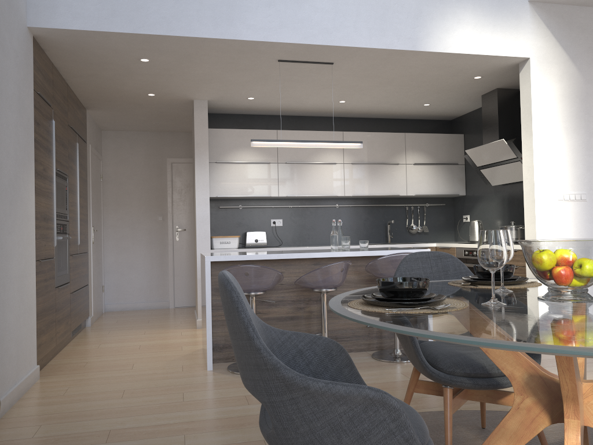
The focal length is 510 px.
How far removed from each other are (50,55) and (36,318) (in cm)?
211

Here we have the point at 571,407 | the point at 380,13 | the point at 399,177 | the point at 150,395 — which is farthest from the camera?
the point at 399,177

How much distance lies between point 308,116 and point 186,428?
4619 millimetres

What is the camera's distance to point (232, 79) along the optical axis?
4944mm

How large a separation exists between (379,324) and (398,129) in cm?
589

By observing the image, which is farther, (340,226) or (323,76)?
(323,76)

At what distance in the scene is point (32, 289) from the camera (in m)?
3.63

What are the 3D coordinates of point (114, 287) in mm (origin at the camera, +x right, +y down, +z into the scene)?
(-2515, 892, 7093)

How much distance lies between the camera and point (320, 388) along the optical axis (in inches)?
46.8

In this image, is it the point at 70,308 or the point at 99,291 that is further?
the point at 99,291

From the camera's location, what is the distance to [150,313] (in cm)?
681

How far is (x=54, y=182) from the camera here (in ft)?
14.1

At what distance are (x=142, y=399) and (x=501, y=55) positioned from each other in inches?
155

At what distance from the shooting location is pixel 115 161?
7.14m

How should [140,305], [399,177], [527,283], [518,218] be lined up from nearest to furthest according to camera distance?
[527,283], [518,218], [399,177], [140,305]

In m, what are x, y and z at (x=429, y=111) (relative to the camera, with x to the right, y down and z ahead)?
(1.68, -1.39, 6.45)

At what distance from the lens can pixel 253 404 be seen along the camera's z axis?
3.02m

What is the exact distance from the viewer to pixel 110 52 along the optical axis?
163 inches

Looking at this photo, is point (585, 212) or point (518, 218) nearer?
point (585, 212)

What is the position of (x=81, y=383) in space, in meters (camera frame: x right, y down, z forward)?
(-1.49, 1.11, 3.55)

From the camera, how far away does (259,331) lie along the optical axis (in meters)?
1.68

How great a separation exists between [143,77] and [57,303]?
2.18 m

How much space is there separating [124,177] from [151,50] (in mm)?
3375
